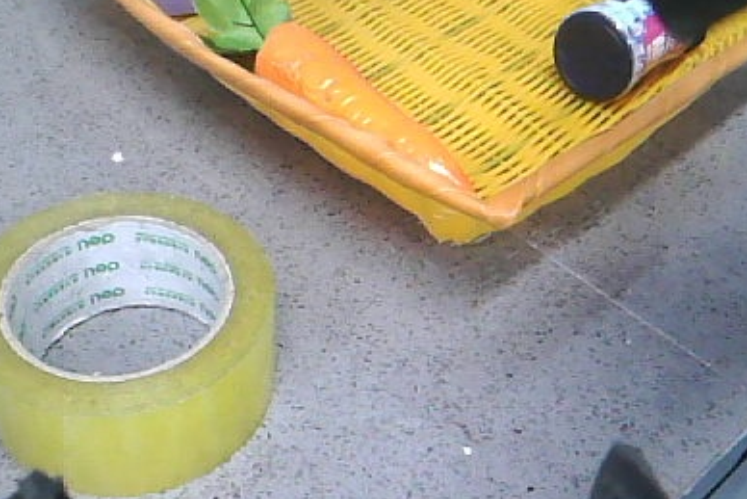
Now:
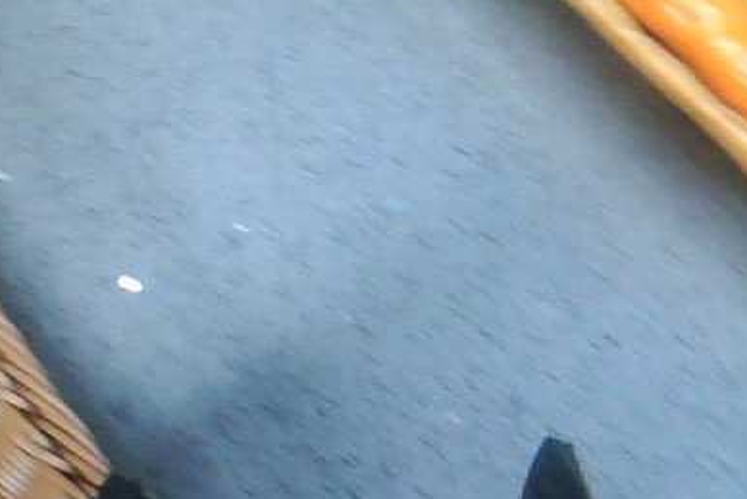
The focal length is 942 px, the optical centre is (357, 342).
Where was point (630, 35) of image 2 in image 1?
[267, 82]
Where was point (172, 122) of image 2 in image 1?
out of view
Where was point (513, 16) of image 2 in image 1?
[211, 131]
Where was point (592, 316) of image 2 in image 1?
[279, 326]
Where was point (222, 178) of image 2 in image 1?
out of view
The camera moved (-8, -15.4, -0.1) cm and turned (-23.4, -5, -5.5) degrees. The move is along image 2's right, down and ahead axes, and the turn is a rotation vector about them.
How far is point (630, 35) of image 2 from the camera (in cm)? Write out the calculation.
Same point in image 1: (267, 82)
Lens distortion: small
Corrected for the turn = (267, 82) rotated by (23.4, 5, 5.5) degrees = (392, -419)
Parallax in y = -419 − 35 = -454 px
Pixels from centre = -419 − 342 = -761 px
Depth = (focal length × move down − pixels from centre × move ahead) ÷ parallax = (942 × (-15.4) − (-761) × (-0.1)) ÷ (-454) = (-14506.8 − 76.1) ÷ (-454) = -14582.9 ÷ (-454) = 32.1 cm
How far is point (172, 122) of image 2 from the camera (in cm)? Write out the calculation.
Same point in image 1: out of view, so can't triangulate
Depth by eye ≈ 37.8 cm
